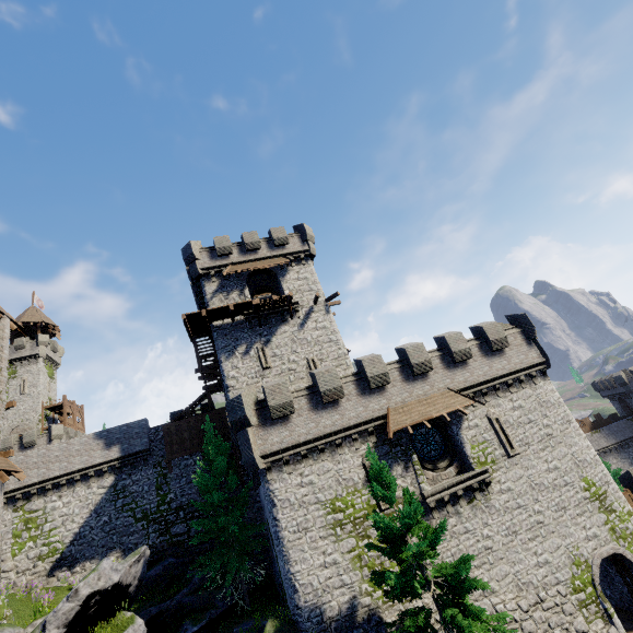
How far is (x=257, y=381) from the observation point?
1021 inches

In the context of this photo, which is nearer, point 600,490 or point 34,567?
point 600,490

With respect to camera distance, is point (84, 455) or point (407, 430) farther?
point (84, 455)

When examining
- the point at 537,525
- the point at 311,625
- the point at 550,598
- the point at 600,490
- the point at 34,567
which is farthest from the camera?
the point at 34,567

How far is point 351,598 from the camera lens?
1656 centimetres

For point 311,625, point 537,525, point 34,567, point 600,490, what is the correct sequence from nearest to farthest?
point 311,625 → point 537,525 → point 600,490 → point 34,567

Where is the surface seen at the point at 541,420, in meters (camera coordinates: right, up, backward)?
(14.00, -6.48, -22.28)

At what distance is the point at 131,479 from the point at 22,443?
91.5 ft

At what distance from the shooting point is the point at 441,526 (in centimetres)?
1456

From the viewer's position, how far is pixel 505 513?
63.7ft

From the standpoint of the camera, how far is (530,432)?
2180 centimetres

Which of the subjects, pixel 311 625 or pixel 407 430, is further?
pixel 407 430

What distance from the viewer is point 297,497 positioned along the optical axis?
18062 millimetres

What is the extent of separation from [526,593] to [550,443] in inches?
317

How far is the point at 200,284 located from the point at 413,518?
23294 millimetres

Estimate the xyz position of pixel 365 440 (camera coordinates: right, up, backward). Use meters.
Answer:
(2.74, -6.97, -19.95)

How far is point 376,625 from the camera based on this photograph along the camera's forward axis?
1606 cm

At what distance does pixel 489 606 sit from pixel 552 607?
338 cm

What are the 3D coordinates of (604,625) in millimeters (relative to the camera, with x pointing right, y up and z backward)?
(14004, -15101, -17742)

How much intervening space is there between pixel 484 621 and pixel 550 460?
10998 mm

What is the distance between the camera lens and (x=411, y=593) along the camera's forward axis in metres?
14.9

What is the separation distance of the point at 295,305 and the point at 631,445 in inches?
2513

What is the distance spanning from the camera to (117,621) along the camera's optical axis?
55.4ft
